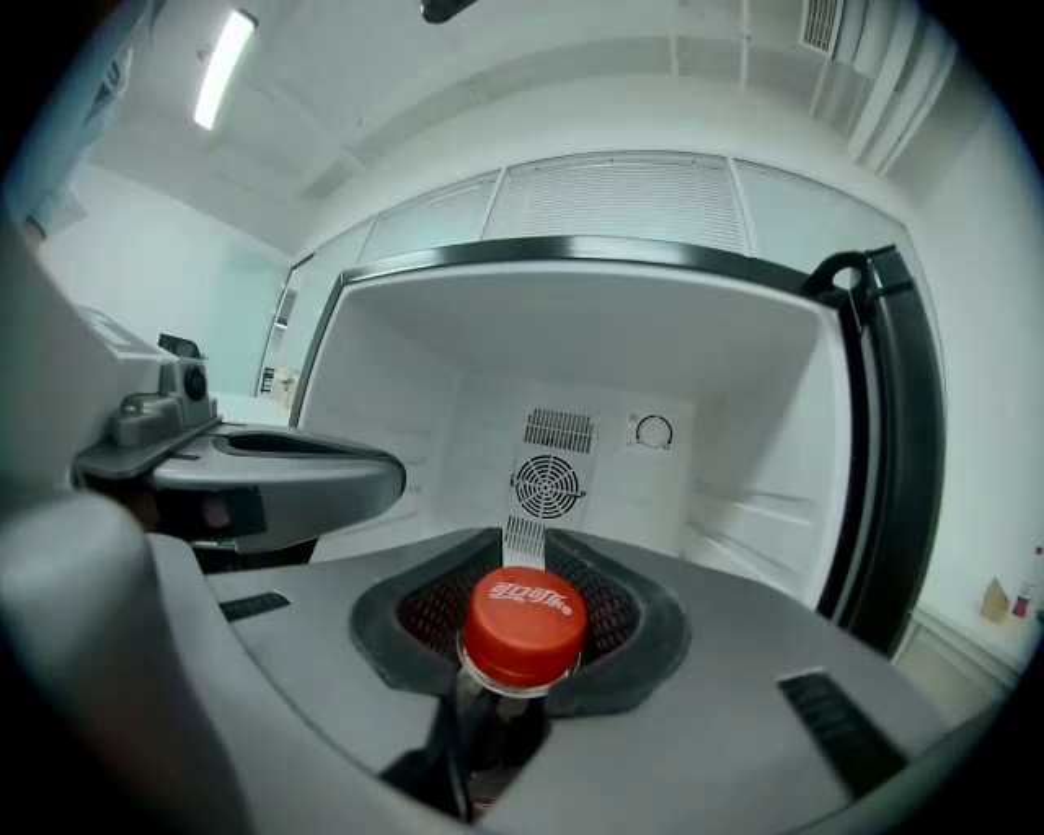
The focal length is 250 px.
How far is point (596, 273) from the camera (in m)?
0.12
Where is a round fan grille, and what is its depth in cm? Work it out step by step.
Position in the image: (548, 491)
Edge pixels: (524, 463), (570, 510)
Apparent size = √((570 − 524)² + (510 − 463)²) = 66 px
Physical size ≈ 8.6 cm
Distance from the camera = focal length × physical size ÷ apparent size = 250 × 8.6 ÷ 66 = 32.6 cm
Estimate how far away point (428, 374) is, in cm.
31.1
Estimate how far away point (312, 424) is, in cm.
17.9
